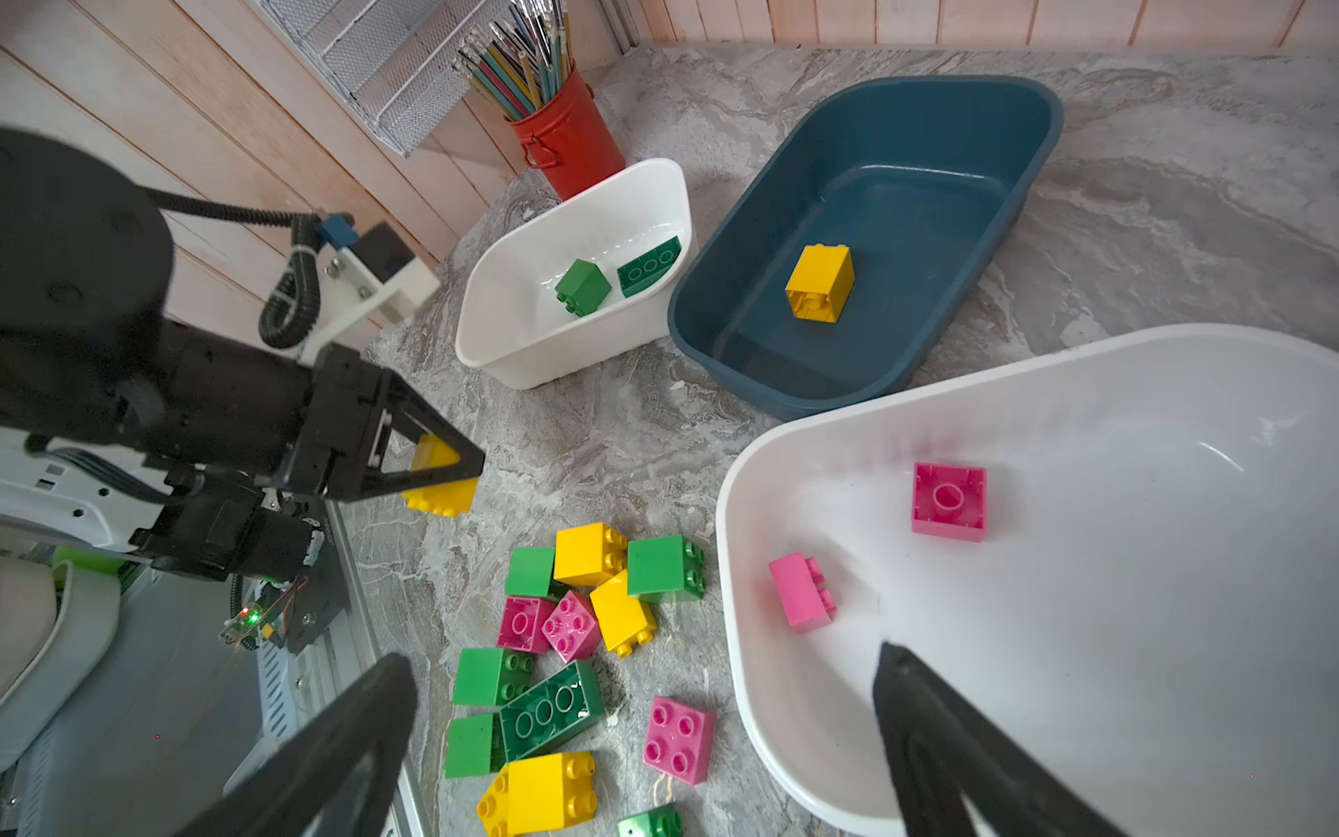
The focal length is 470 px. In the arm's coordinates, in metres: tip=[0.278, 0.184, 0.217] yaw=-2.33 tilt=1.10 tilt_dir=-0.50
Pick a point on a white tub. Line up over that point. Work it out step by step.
White tub: pixel (731, 508)
Spot straight below the gripper: (802, 709)
Error right in the picture ≈ -0.012 m
Error up in the picture ≈ 0.087 m
Picture right, in the arm's axes = (cos(yaw), sin(yaw)) = (cos(-2.33), sin(-2.33)) = (-0.688, -0.725)
Picture up, in the arm's axes = (-sin(yaw), cos(yaw)) = (0.725, -0.688)
Move = error right × picture right + error up × picture up = -0.012 × (-0.688, -0.725) + 0.087 × (0.725, -0.688) = (0.071, -0.051) m
New position = tip + move = (0.278, 0.184) + (0.071, -0.051) = (0.349, 0.133) m
Distance to move = √(0.071² + (-0.051)²) = 0.087 m
Lined up to begin with (within 0.02 m)? 0.087 ≥ 0.02, so no
